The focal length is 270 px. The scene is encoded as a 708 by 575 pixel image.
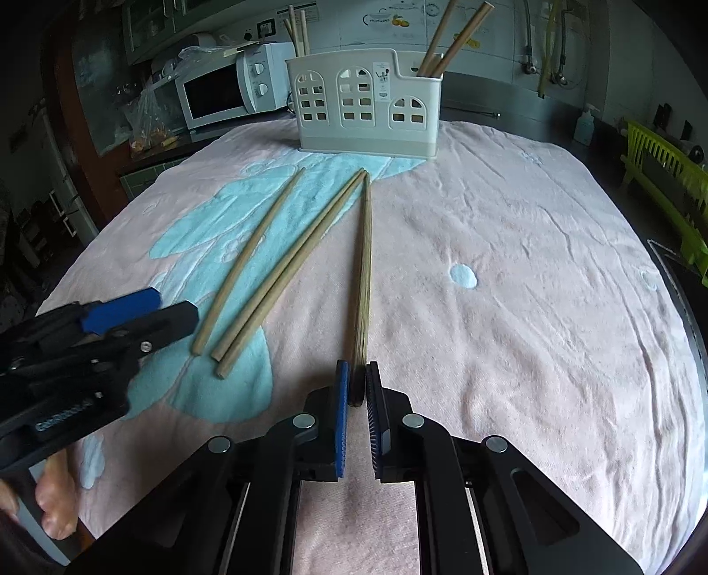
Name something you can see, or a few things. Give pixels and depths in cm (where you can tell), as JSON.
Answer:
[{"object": "cream utensil holder", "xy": [367, 110], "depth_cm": 26.9}, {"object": "white microwave", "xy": [221, 92], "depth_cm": 63.4}, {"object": "soap bottle", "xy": [586, 126]}]

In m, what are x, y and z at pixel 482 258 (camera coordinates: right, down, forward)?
(0.093, -0.030, 0.179)

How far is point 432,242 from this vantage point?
0.634 ft

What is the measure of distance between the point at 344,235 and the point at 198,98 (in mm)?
985

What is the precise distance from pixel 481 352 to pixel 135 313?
0.21 metres

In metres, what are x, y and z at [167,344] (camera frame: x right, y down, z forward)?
(-0.092, 0.022, 0.111)

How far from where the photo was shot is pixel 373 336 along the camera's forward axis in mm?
146

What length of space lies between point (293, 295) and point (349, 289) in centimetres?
3.6

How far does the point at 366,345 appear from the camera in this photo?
141 millimetres

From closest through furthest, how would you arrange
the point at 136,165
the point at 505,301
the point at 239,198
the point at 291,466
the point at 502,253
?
the point at 291,466 → the point at 505,301 → the point at 502,253 → the point at 239,198 → the point at 136,165

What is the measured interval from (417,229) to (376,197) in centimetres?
6.1

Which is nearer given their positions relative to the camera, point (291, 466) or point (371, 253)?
point (291, 466)

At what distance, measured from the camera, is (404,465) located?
0.205 feet

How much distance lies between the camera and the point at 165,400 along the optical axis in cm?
12.7

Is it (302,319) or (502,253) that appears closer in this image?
(302,319)

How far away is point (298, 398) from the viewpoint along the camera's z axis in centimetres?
12.7

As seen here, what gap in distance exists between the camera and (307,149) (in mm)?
340

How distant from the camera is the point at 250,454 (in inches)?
2.59
